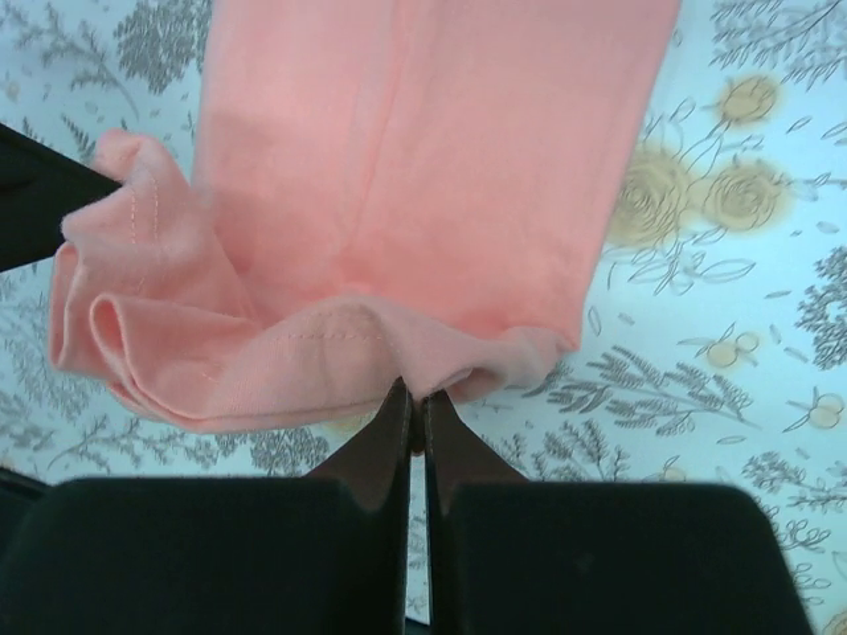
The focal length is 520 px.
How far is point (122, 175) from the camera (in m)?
0.177
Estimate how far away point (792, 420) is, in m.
0.221
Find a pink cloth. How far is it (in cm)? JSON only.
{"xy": [392, 212], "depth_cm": 25.3}
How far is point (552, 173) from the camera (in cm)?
23.4
